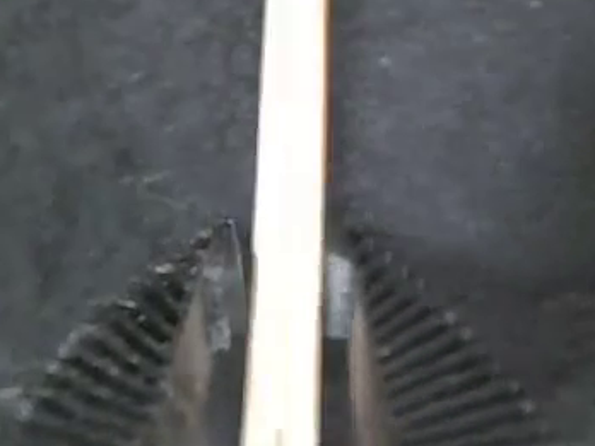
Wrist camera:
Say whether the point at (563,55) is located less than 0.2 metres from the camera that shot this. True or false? true
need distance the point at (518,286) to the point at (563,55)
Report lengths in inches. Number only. 1.5
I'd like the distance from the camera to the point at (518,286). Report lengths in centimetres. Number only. 12.3
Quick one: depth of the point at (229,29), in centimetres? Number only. 10.1
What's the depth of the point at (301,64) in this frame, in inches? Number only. 4.0
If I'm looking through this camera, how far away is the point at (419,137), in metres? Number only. 0.109
